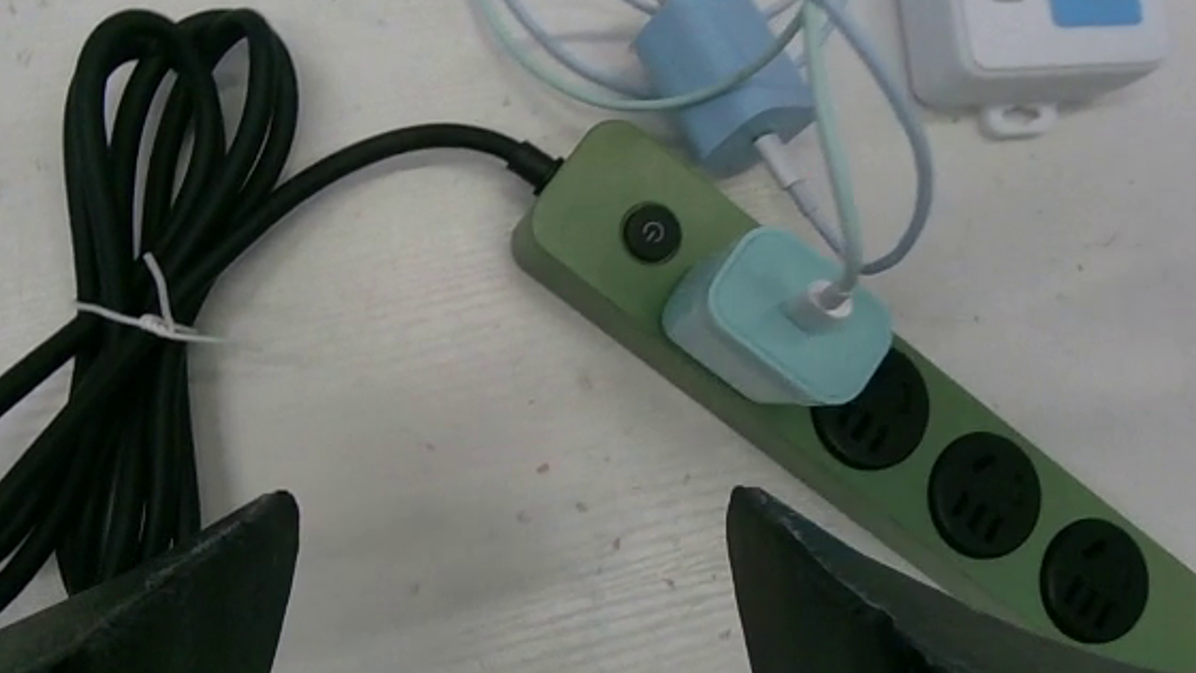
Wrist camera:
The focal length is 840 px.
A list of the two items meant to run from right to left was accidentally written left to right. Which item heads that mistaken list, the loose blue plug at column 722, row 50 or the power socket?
The loose blue plug

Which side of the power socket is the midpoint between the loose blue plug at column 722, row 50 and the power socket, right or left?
Left

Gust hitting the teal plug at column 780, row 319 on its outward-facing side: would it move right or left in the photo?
Left

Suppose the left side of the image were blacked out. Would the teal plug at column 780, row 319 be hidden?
No

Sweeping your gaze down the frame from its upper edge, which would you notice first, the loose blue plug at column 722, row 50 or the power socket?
The loose blue plug

